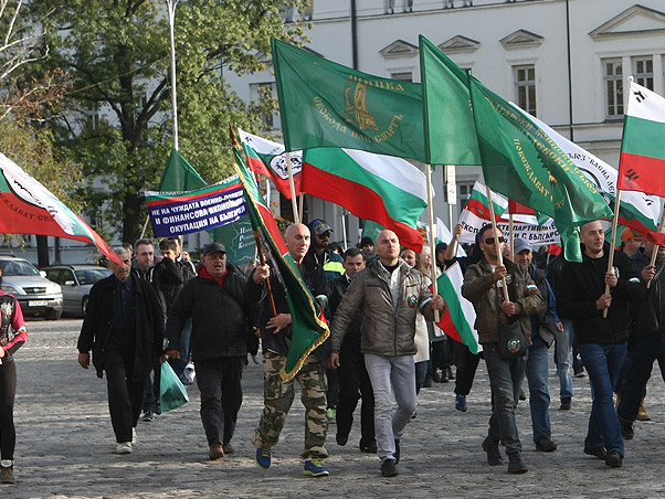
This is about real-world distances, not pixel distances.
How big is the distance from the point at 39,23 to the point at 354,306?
145ft

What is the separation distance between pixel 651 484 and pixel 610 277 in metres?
1.82

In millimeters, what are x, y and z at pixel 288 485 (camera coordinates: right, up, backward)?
(-323, -1751, -12502)

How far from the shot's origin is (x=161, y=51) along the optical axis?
53608mm

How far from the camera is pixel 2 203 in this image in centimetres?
1368

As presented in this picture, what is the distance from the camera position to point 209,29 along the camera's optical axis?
53.0 metres

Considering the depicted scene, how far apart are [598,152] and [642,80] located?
326cm

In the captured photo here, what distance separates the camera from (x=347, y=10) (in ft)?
220

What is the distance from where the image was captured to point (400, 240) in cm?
1581

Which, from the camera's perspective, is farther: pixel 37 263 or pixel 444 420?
pixel 37 263

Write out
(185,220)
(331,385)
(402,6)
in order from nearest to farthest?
(331,385), (185,220), (402,6)

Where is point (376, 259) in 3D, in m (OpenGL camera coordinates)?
(0.35, -0.08, -13.30)

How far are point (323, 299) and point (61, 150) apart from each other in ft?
136

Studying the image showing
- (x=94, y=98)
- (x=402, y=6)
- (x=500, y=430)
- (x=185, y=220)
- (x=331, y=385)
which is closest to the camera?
(x=500, y=430)

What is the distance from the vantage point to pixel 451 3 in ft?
213

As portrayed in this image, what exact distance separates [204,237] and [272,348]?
5004 centimetres

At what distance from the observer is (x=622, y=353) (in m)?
13.4

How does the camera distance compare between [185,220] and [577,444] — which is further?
[185,220]

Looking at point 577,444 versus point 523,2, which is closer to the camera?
point 577,444

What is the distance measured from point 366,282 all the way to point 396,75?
52754 mm

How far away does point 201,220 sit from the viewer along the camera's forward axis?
1973 centimetres

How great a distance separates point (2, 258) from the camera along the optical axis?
149ft

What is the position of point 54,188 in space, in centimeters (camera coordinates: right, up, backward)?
(-836, 185, -5078)
